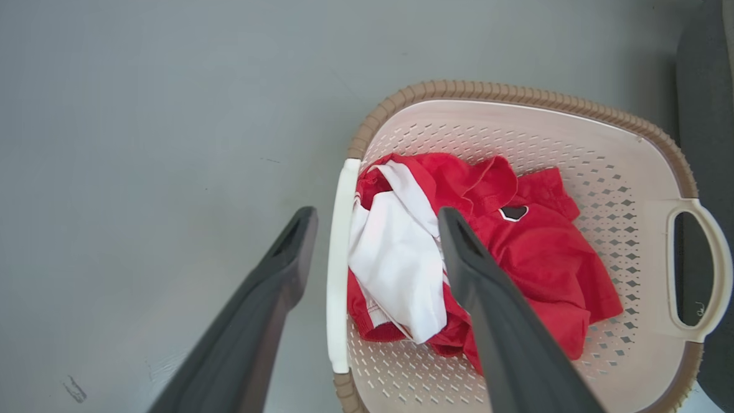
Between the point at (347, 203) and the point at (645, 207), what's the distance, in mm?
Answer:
246 mm
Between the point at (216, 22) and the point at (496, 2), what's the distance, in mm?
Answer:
262 mm
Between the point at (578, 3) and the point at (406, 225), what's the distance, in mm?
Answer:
333 mm
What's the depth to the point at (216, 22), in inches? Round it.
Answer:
10 in
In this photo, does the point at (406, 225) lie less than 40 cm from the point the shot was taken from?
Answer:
Yes
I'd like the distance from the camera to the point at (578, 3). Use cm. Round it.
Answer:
32 cm
